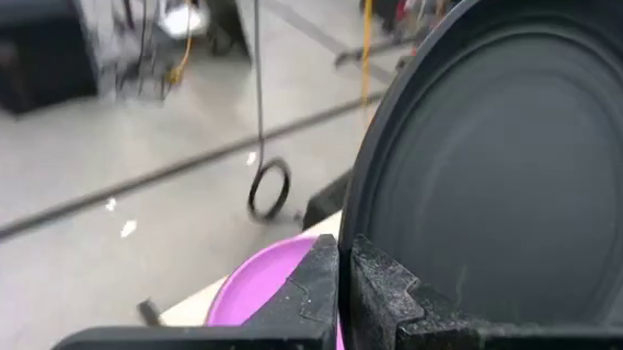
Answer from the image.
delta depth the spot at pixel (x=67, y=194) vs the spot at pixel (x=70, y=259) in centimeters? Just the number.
25

